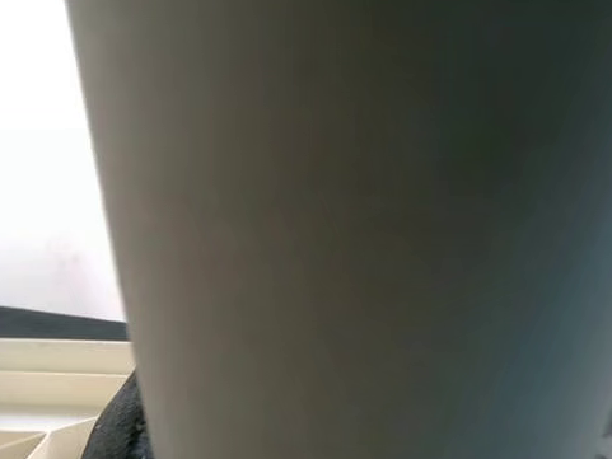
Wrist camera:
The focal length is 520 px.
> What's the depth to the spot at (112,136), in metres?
0.065
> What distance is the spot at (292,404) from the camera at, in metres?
0.059
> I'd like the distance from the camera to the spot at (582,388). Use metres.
0.064
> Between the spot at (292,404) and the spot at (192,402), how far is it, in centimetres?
1.4
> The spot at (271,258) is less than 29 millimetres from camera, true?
no
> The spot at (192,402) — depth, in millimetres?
64
